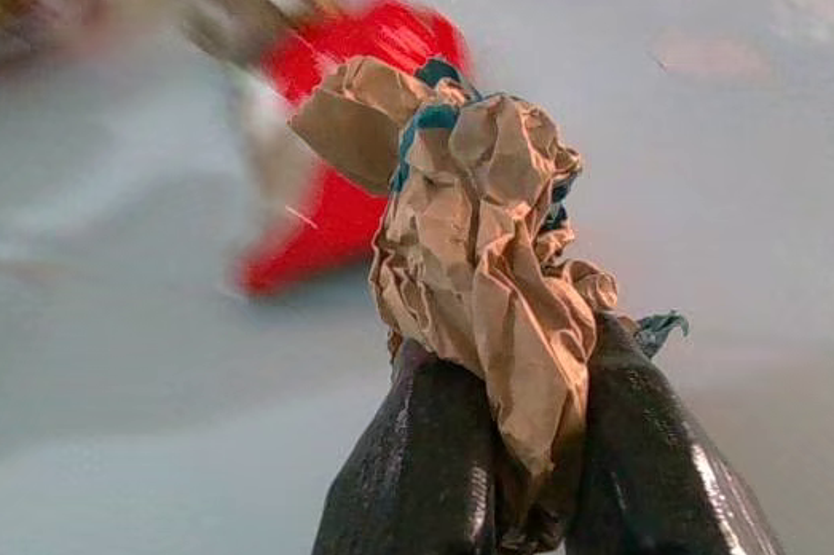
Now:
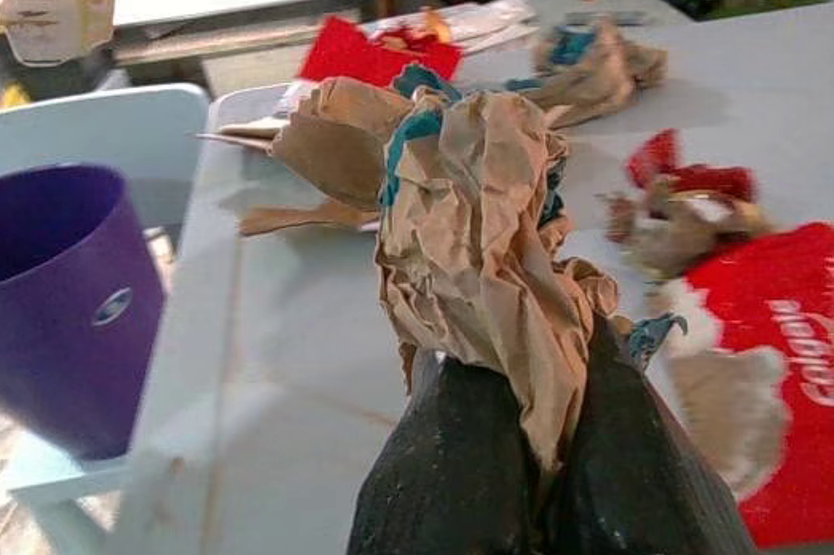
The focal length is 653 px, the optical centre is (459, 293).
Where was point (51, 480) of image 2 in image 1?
out of view
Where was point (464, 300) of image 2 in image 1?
moved
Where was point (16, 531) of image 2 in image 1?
out of view
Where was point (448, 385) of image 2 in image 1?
on the gripper
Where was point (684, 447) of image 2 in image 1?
on the gripper
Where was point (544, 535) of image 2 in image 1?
on the gripper
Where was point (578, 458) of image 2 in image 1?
on the gripper
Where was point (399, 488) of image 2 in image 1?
on the gripper
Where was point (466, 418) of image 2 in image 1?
on the gripper
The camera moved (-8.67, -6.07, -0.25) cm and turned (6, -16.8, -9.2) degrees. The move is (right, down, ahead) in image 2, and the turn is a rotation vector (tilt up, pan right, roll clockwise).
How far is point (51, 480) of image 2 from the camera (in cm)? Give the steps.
In image 1: out of view, so can't triangulate
Estimated depth ≈ 83.2 cm
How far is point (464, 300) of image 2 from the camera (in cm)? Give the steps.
In image 1: it moved, so can't triangulate
Estimated depth ≈ 7.5 cm
